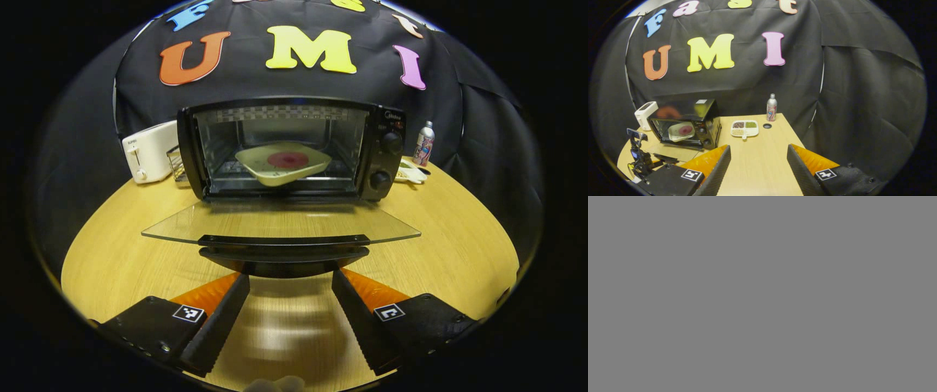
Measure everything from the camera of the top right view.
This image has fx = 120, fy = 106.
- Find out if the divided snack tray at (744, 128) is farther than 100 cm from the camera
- no
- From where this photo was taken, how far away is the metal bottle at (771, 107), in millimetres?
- 680 mm
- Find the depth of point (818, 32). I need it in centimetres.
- 74.5 cm
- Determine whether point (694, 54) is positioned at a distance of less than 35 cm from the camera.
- no
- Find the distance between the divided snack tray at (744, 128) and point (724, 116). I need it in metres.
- 0.238 m
